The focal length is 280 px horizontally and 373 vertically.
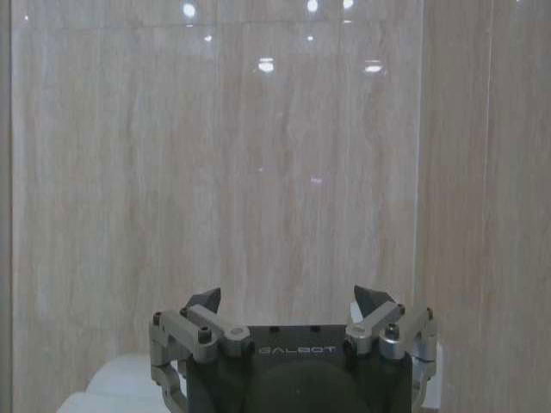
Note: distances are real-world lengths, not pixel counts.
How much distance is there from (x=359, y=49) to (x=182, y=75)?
0.435 meters

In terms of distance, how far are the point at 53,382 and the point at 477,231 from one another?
1030mm

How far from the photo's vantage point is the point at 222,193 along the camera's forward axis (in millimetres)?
693

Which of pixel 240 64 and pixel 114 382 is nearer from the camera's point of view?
pixel 114 382

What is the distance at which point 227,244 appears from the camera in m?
0.694

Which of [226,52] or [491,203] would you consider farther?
[226,52]

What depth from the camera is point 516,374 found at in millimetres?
324

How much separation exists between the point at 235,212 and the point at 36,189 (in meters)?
0.569

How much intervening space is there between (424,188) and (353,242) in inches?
6.90

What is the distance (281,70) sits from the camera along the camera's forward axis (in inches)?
26.39

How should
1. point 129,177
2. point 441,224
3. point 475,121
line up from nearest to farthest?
point 475,121 < point 441,224 < point 129,177

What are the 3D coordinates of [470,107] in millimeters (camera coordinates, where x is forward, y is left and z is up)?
(434, -302, 118)

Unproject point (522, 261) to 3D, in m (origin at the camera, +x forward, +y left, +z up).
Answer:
(0.320, -0.283, -0.046)

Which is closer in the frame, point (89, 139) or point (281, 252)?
point (281, 252)

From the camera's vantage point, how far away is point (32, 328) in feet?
2.519

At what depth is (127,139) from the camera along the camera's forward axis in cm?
72.3

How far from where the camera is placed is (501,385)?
0.348m

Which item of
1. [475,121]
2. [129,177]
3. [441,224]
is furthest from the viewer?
[129,177]

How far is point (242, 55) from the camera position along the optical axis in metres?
0.681

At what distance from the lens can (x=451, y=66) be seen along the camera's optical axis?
49.7 centimetres

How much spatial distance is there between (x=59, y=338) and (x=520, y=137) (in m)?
1.039

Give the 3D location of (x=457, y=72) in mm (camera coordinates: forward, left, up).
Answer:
(476, -309, 175)

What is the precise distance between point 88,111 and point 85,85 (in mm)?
53
